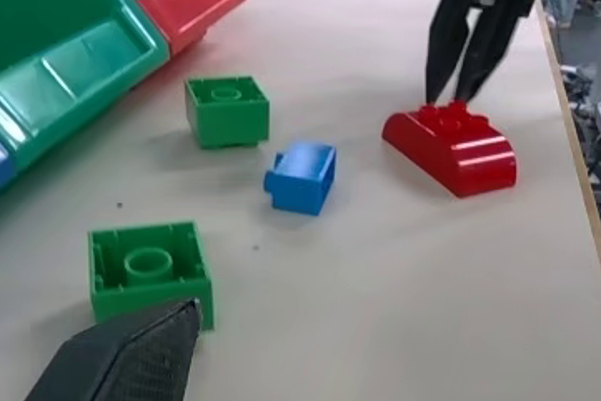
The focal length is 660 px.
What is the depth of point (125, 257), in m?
0.200
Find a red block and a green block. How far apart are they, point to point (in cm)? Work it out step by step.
Red block: at (451, 142), depth ~ 28.7 cm
Green block: at (140, 267), depth ~ 19.5 cm
Difference across the image ~ 11.8 cm
Depth difference = 28.7 - 19.5 = 9.2 cm
Total distance = sqrt(difference across the image**2 + depth difference**2) = sqrt(11.8**2 + 9.2**2) = 15.0 cm
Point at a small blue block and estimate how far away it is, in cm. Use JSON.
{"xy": [300, 178], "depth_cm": 25.4}
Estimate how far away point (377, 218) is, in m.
0.262
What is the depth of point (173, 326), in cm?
9.1
